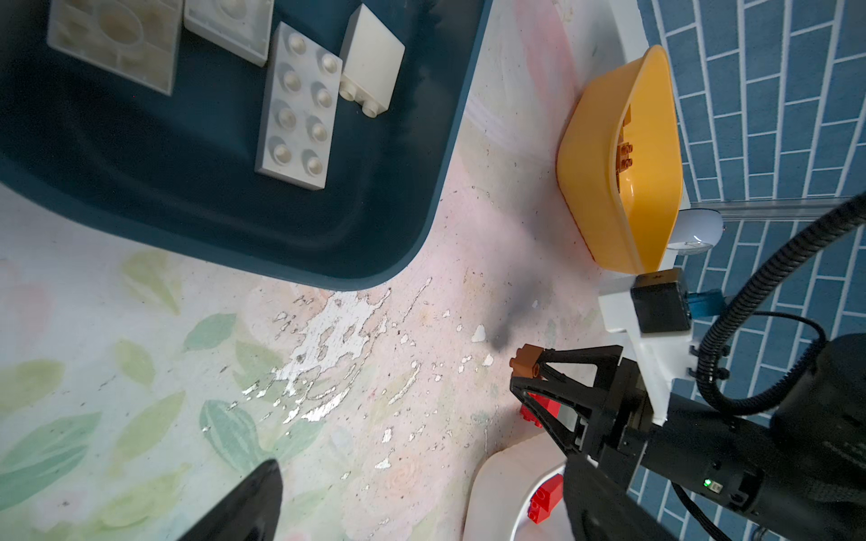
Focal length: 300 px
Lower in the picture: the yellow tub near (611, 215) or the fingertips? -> the fingertips
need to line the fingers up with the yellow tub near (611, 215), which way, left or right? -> right
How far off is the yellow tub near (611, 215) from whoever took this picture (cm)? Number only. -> 32.6
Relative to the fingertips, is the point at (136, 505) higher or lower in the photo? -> lower
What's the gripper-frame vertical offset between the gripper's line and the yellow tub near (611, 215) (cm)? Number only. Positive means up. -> 0.7
